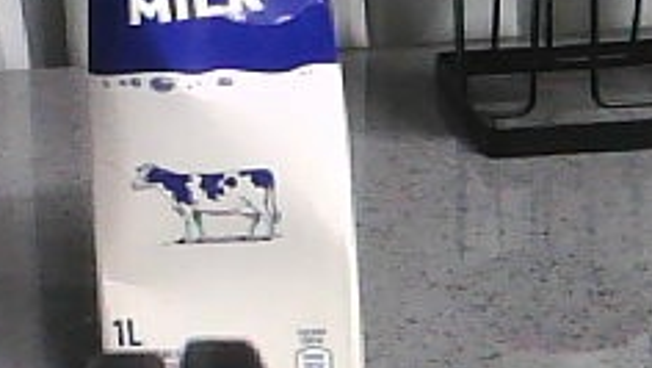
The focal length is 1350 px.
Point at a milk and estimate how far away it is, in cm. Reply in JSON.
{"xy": [211, 51], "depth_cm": 35.3}
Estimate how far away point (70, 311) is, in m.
0.47
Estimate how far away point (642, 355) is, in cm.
41.7
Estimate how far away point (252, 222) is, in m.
0.37
